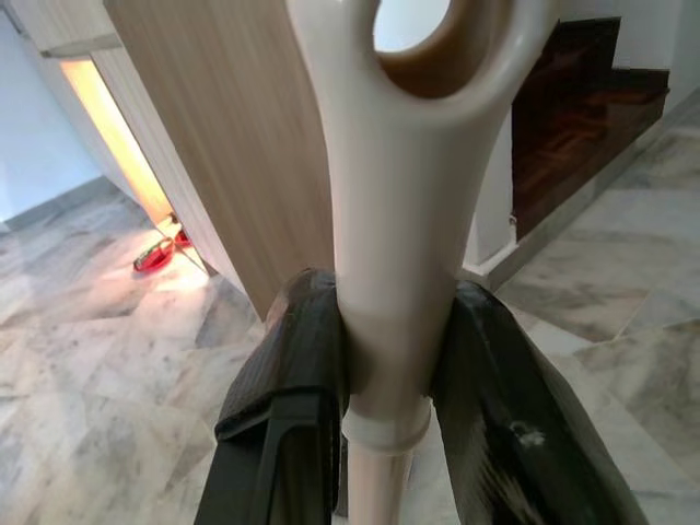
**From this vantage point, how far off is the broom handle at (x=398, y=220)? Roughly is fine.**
6 cm

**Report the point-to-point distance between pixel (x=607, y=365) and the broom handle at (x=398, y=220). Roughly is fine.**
103 cm

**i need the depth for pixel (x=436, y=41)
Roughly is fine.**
7 cm

